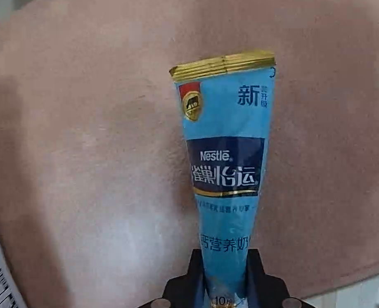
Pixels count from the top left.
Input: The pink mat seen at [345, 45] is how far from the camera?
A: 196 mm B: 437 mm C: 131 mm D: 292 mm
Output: C: 131 mm
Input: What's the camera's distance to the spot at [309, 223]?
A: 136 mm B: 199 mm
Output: A: 136 mm
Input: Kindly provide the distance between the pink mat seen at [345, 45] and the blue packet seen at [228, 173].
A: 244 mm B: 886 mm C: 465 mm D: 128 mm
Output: D: 128 mm
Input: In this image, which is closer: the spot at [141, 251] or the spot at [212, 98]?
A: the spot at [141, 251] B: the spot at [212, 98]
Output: B: the spot at [212, 98]
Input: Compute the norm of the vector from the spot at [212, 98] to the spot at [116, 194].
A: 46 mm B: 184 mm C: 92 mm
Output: C: 92 mm
